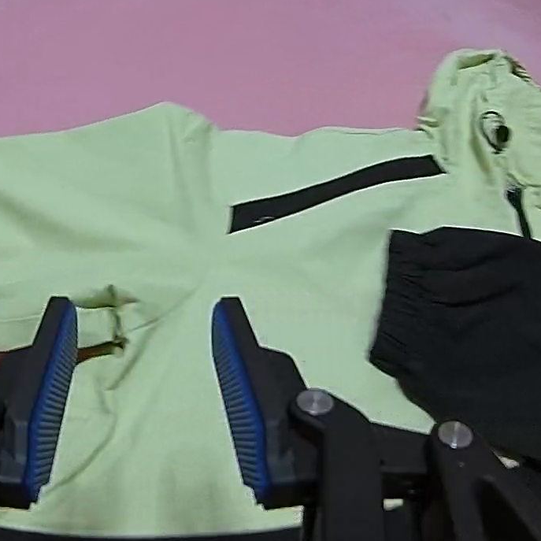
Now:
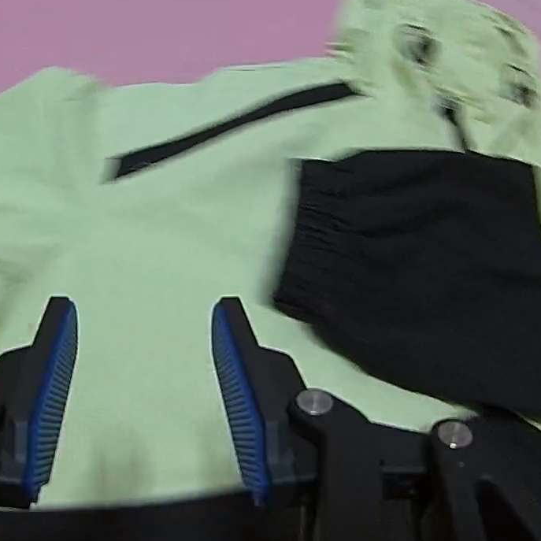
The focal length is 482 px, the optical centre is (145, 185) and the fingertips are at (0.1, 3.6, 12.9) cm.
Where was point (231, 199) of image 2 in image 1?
[337, 261]
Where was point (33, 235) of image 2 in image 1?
[163, 275]
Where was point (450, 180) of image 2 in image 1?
[512, 262]
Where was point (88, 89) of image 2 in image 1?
[203, 130]
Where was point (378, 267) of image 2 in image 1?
[453, 334]
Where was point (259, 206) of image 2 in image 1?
[362, 270]
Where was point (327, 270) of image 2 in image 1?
[416, 333]
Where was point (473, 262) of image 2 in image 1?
[524, 337]
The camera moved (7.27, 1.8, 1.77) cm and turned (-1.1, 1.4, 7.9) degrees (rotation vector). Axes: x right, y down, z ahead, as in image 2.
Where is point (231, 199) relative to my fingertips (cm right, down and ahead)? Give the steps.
Same point in image 1: (337, 261)
Lens distortion: too large to triangulate
Depth ≈ 27.9 cm
Right of the camera = (x − centre x) × depth ÷ focal length = (231 − 145) × 27.9 ÷ 482 = 5.0 cm
Down from the camera = (y − centre y) × depth ÷ focal length = (199 − 185) × 27.9 ÷ 482 = 0.8 cm
From the fingertips = (right, down, depth) − fingertips = (5.0, 0.8, 27.9) − (0.1, 3.6, 12.9) = (4.9, -2.8, 15.0) cm
If I closed now, would that point be between the fingertips? no
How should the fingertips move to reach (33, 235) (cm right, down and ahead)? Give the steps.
Same point in image 1: (163, 275)
Lens distortion: small
Corrected for the turn = (163, 275) rotated by (1.1, -1.4, -7.9) degrees = (163, 263)
Shift in x = 163 − 33 = 130 px
Pixels from centre = 163 − 145 = 18 px
Depth = (focal length × move right − pixels from centre × move ahead) ÷ shift = (482 × 7.27 − 18 × 1.77) ÷ 130 = (3504.14 − 31.86) ÷ 130 = 3472.28 ÷ 130 = 26.7 cm
Right of the camera = (x − centre x) × depth ÷ focal length = (33 − 145) × 26.7 ÷ 482 = -6.2 cm
Down from the camera = (y − centre y) × depth ÷ focal length = (235 − 185) × 26.7 ÷ 482 = 2.8 cm
From the fingertips = (right, down, depth) − fingertips = (-6.2, 2.8, 26.7) − (0.1, 3.6, 12.9) = (-6.3, -0.8, 13.8) cm
If I closed now, would that point be between the fingertips? no
